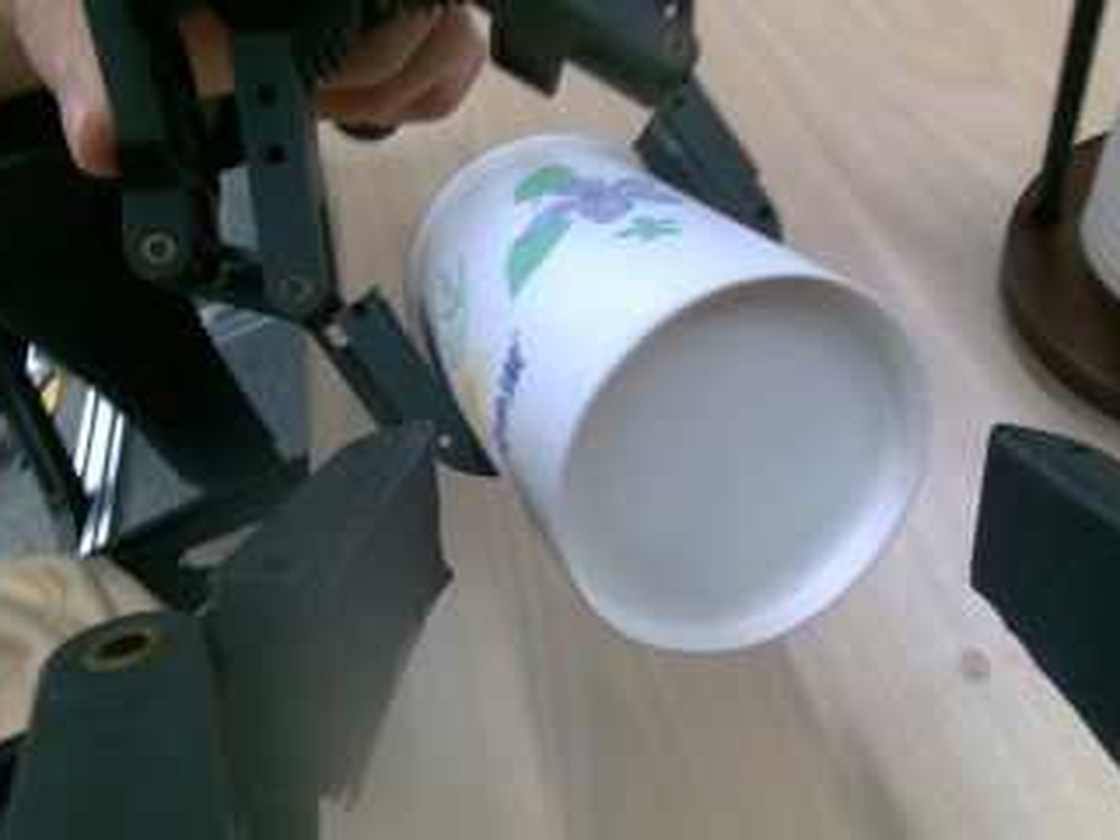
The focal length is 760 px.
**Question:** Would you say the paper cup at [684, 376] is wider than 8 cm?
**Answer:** No

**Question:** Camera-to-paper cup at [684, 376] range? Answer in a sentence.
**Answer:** The range from the camera to the paper cup at [684, 376] is 9 cm.

